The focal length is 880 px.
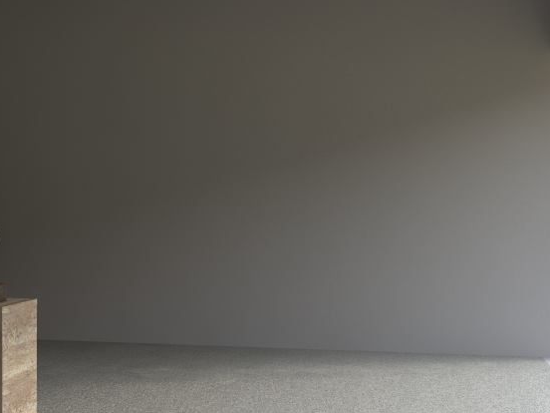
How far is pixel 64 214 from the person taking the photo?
7226 millimetres

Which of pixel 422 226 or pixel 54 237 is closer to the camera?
pixel 422 226

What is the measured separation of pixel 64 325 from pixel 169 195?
1.37m

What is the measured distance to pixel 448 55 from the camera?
6.76 metres

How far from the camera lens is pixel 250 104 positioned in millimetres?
6996

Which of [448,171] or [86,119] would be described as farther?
[86,119]

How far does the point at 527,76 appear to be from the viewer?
21.9 feet

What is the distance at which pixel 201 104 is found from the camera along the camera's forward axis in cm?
706

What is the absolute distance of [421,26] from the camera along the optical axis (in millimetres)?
6794

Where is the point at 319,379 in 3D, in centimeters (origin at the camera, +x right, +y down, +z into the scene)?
(29, 112, 569)

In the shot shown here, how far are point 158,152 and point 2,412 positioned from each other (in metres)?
3.75

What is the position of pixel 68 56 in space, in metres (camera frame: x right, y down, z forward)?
(-1.62, -1.18, 7.22)

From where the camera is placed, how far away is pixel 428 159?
6785mm

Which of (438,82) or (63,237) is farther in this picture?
(63,237)

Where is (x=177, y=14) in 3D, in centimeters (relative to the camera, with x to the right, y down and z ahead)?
(-75, -149, 709)

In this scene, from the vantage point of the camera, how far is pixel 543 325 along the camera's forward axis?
6645 mm

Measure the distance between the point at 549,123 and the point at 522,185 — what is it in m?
0.51

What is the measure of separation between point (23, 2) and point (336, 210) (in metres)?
2.98

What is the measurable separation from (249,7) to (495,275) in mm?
2820

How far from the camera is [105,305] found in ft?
23.5

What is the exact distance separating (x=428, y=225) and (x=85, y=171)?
2.76 metres
